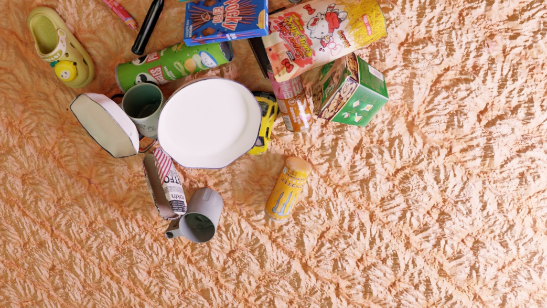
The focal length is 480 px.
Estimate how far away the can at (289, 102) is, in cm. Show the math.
Endpoints: (269, 65), (292, 131)
Real span ≈ 13.8 cm
Span in the image = sqrt((292 - 269)^2 + (131 - 65)^2) = 70 px
Distance from the camera = focal length * real span / span in the image = 480 * 13.8 / 70 = 94.6 cm
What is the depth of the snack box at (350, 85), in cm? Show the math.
Endpoints: (313, 91), (387, 91)
Real span ≈ 13.8 cm
Span in the image = 387 - 313 = 74 px
Distance from the camera = focal length * real span / span in the image = 480 * 13.8 / 74 = 89.5 cm
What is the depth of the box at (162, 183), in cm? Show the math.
Endpoints: (154, 148), (178, 217)
Real span ≈ 16.3 cm
Span in the image = sqrt((178 - 154)^2 + (217 - 148)^2) = 73 px
Distance from the camera = focal length * real span / span in the image = 480 * 16.3 / 73 = 107.2 cm
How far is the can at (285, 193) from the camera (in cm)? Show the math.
Endpoints: (301, 158), (273, 220)
Real span ≈ 14.8 cm
Span in the image = sqrt((301 - 273)^2 + (220 - 158)^2) = 68 px
Distance from the camera = focal length * real span / span in the image = 480 * 14.8 / 68 = 104.5 cm
